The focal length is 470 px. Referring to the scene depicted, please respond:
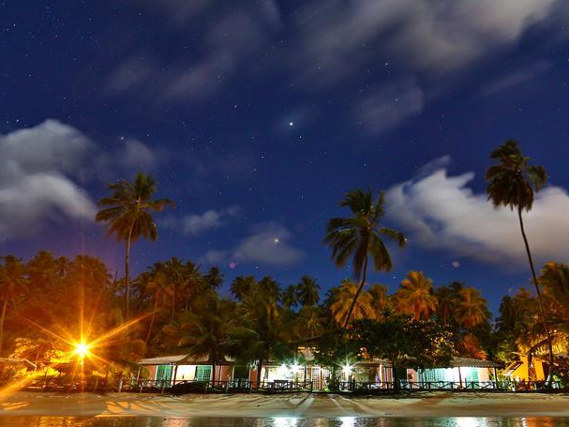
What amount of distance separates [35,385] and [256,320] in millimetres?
15291

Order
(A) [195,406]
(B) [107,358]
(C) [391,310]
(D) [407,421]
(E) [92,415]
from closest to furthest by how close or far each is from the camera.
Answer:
(D) [407,421] → (E) [92,415] → (A) [195,406] → (B) [107,358] → (C) [391,310]

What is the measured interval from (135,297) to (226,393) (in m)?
54.6

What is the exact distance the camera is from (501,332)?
60418 millimetres

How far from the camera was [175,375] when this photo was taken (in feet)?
139

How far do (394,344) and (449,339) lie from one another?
520 centimetres

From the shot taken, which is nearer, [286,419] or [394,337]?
[286,419]

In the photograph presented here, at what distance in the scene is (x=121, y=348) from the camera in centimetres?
3896

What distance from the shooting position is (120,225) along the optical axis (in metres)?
51.7

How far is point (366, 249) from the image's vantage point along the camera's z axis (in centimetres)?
3742

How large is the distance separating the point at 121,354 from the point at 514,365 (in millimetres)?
38332

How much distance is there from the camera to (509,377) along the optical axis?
47801 mm

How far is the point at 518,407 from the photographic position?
22.7m

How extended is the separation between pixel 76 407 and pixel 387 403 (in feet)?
51.4

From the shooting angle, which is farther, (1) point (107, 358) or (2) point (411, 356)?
(1) point (107, 358)

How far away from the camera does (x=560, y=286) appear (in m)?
38.3

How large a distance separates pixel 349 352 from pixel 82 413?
16.6m

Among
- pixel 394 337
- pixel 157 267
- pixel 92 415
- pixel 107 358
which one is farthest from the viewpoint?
pixel 157 267

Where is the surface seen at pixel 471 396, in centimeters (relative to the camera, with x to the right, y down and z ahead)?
(1091, 1061, 2710)

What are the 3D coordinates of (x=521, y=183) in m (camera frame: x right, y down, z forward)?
(20.81, -2.58, 39.39)

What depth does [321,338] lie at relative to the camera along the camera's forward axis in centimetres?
3357

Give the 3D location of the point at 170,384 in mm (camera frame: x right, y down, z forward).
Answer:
(-7901, 12024, 34968)

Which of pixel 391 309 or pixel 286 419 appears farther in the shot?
pixel 391 309
